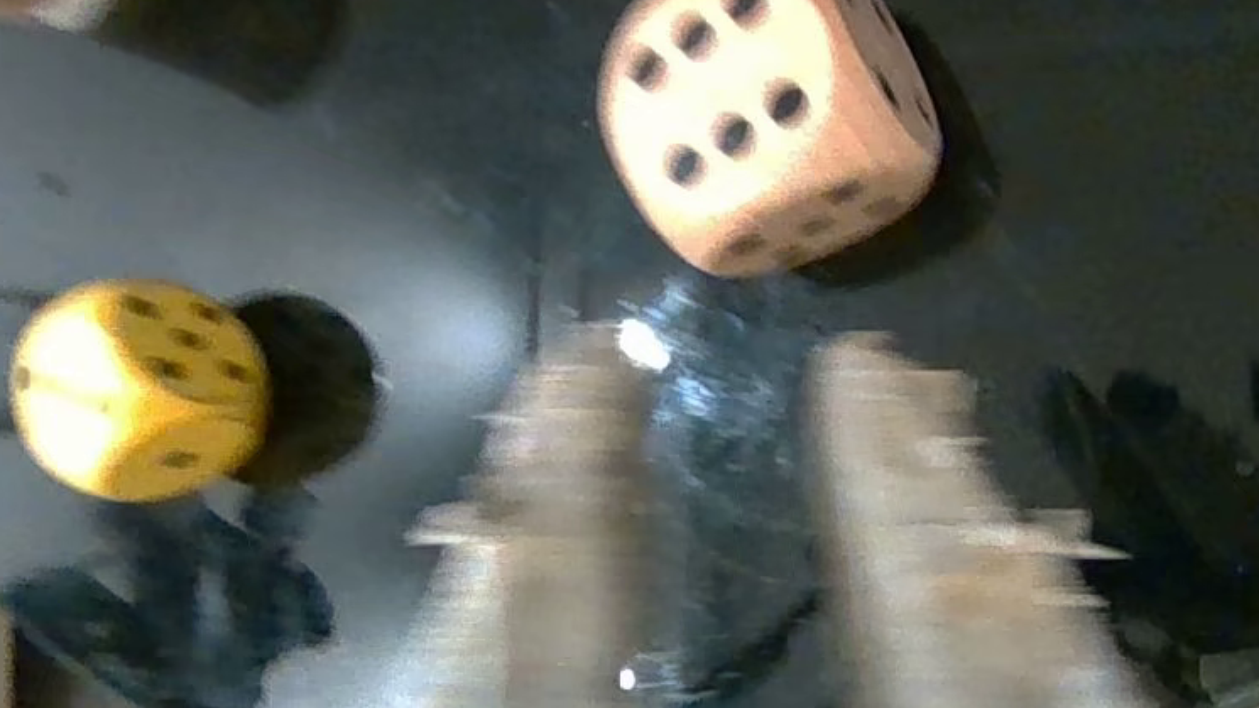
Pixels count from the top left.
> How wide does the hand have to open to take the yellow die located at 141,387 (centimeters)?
Approx. 7.1 centimeters
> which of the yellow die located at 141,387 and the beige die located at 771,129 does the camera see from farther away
The yellow die
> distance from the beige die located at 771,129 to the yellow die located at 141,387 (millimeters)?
Approx. 193 millimeters
